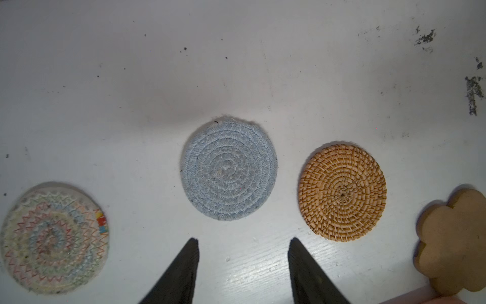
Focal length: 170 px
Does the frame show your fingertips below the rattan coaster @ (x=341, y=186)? Yes
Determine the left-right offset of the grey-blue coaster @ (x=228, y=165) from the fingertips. 1.5 cm left
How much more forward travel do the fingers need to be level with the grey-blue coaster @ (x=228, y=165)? Roughly 10.2 cm
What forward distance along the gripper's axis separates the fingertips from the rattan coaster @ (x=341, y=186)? Roughly 9.8 cm
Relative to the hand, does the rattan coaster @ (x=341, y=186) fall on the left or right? Right
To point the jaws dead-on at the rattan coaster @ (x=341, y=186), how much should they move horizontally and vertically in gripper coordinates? 11.8 cm right and 4.0 cm down
